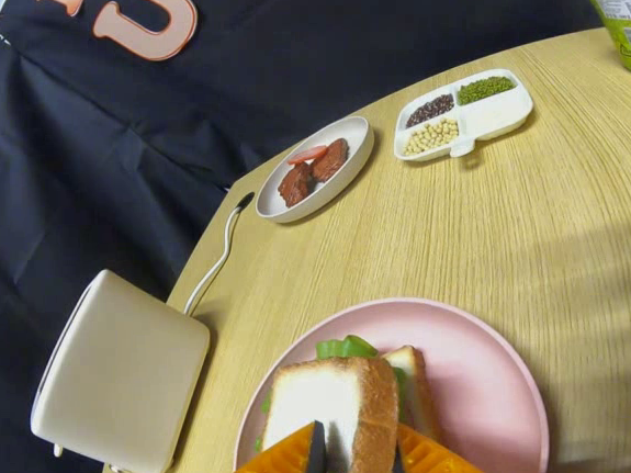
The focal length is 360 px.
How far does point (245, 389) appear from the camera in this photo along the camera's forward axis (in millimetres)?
307

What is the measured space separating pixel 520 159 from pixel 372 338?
0.679 ft

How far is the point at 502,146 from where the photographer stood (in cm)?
28.9

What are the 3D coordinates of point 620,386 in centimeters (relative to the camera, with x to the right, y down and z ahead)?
(14.3, 7.6, 10.8)

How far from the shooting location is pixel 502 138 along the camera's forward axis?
0.295 m

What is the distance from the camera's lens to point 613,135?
200 millimetres

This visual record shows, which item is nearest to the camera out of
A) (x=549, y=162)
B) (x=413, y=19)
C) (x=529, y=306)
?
(x=529, y=306)

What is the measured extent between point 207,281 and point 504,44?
2.219 feet

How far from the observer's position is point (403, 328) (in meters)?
0.213

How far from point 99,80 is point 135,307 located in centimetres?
97.5

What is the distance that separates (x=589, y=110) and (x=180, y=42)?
83.9 cm

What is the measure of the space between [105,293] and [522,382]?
14.43 inches

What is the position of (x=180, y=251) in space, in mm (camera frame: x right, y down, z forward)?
(-432, 45, 1098)

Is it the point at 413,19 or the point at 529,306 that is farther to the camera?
the point at 413,19

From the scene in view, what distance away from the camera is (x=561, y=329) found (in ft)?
0.505

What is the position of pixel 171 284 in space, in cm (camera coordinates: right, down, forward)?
(-46.2, 16.3, 107.8)

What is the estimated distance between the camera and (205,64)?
763 mm

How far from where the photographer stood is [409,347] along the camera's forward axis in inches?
7.49

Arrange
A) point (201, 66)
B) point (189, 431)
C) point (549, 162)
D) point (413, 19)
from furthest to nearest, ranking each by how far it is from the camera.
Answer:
point (201, 66) > point (413, 19) > point (189, 431) > point (549, 162)

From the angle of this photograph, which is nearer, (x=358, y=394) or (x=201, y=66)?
(x=358, y=394)

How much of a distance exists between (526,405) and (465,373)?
0.043 metres

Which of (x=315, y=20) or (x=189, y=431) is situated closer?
(x=189, y=431)

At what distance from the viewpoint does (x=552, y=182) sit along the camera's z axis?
0.222 metres
